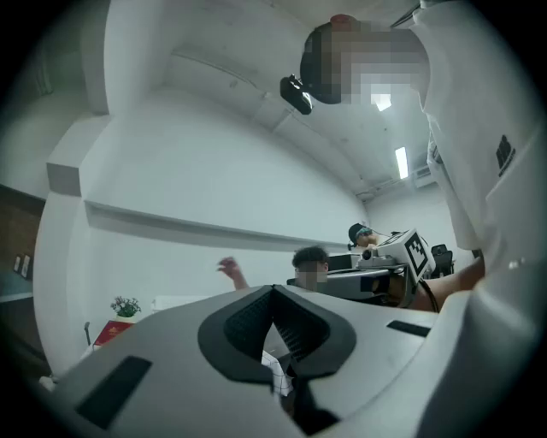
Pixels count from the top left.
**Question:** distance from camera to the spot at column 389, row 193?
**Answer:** Estimated at 3.617 metres.

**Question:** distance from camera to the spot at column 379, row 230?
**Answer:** Estimated at 3.737 metres.

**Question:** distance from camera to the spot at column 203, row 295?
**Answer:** Estimated at 0.894 metres.

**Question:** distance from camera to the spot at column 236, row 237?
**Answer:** Estimated at 1.244 metres.

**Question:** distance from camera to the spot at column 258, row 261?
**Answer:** Estimated at 1.309 metres.

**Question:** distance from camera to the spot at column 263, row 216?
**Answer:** Estimated at 1.320 metres.

